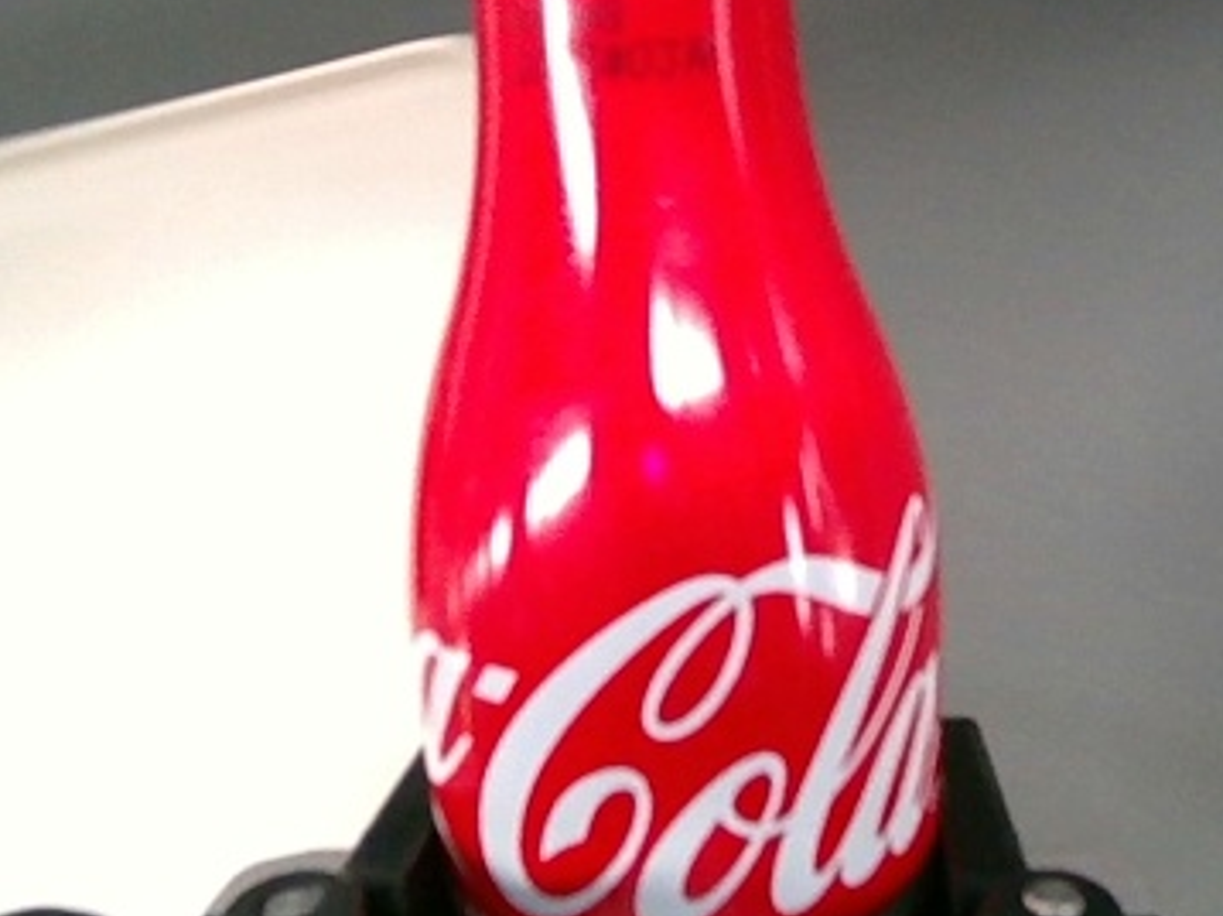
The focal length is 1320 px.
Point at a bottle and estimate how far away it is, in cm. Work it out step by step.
Location: (678, 586)
Endpoints: (432, 398), (903, 398)
Size in pixels = 903 - 432 = 471 px
True size: about 4.2 cm
Depth = focal length * true size / size in pixels = 1320 * 4.2 / 471 = 11.8 cm
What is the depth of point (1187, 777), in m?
0.359
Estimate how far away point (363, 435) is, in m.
0.373
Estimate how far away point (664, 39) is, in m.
0.108
